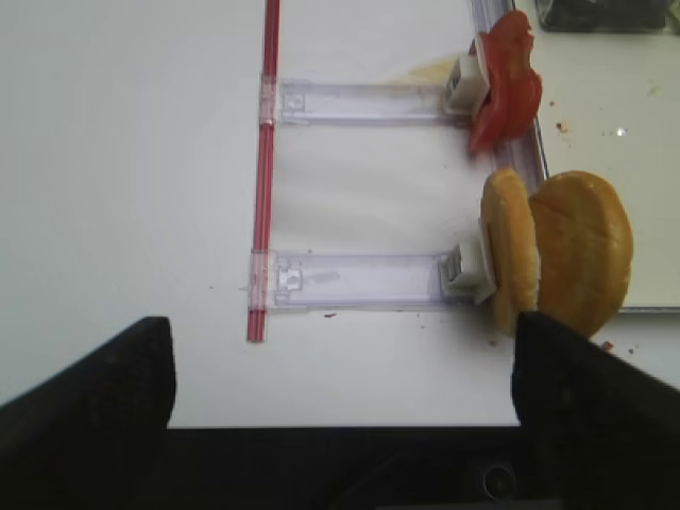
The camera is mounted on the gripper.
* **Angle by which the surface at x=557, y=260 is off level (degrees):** 73
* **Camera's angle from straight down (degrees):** 20
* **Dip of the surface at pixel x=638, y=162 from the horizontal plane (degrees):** 1
